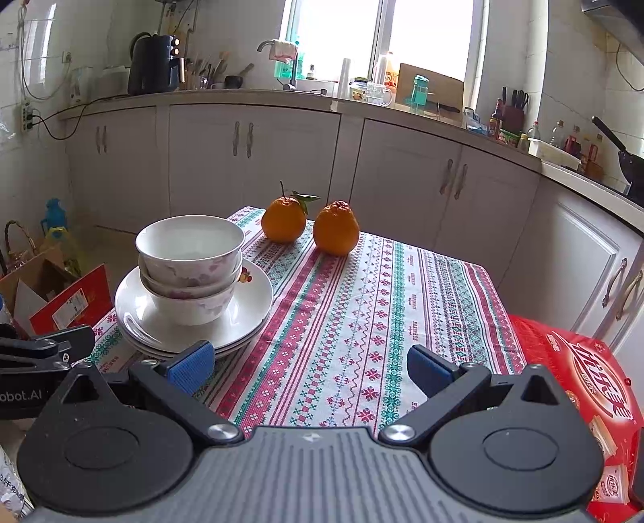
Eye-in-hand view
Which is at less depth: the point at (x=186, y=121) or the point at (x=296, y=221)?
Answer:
the point at (x=296, y=221)
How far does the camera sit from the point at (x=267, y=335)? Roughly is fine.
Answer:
34 cm
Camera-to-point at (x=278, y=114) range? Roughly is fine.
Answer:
102 cm
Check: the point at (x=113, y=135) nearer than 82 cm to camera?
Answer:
no
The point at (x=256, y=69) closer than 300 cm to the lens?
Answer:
yes
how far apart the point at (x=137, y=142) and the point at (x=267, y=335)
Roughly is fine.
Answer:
134 cm
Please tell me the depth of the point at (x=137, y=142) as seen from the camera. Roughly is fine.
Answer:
116 cm
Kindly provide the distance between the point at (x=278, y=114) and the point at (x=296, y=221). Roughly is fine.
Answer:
73 cm
